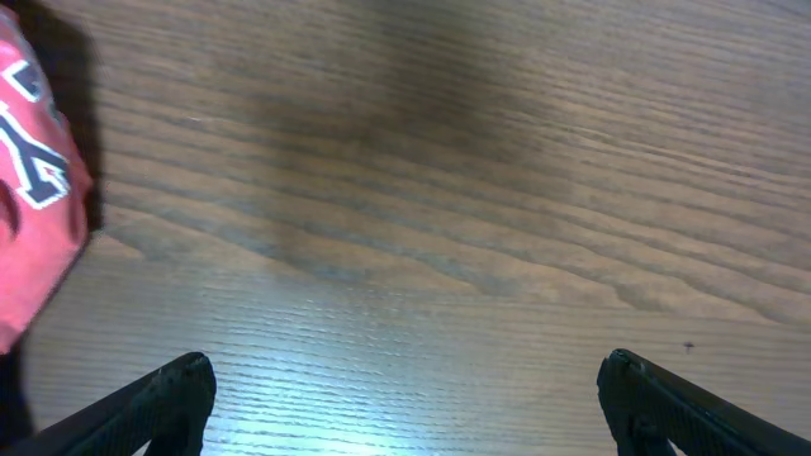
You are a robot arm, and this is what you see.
**Question:** Need the left-right offset of the garment near 43,172 wrt the fingertips.
**Answer:** left: 14.0 centimetres

**Question:** How much farther forward along the gripper's axis is the garment near 43,172 than the fingertips?
**Answer:** 7.9 centimetres

**Question:** Wrist camera view: which way, up or down, to aim the gripper at the garment near 43,172?
**Answer:** up

